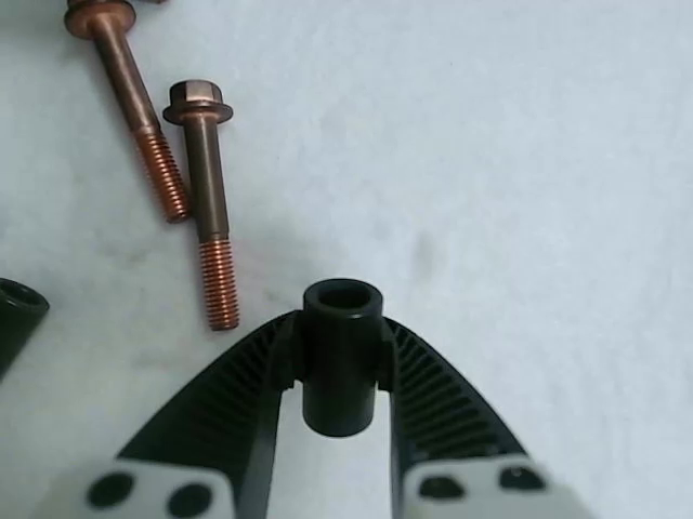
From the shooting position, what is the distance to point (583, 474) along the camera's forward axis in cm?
15.5

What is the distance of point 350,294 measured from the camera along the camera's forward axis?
0.428 feet

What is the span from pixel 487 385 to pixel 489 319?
0.021 metres

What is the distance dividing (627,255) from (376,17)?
115mm

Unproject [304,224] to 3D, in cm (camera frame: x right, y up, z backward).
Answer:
(-1.7, 1.2, -15.9)

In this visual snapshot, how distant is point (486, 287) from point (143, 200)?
11.5cm

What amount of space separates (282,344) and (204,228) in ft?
0.178

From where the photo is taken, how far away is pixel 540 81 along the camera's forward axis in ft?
0.539

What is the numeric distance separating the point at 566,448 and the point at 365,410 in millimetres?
72

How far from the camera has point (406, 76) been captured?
163 mm

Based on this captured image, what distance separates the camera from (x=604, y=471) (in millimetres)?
155

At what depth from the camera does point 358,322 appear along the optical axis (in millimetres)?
116

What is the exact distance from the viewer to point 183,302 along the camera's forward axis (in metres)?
0.156

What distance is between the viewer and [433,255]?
6.27 inches

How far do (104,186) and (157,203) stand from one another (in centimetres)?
1.8

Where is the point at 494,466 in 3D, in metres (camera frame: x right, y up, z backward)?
(0.022, -0.033, -0.078)

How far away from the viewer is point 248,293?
0.515ft

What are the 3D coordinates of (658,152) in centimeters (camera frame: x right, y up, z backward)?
(10.0, 3.6, -16.3)
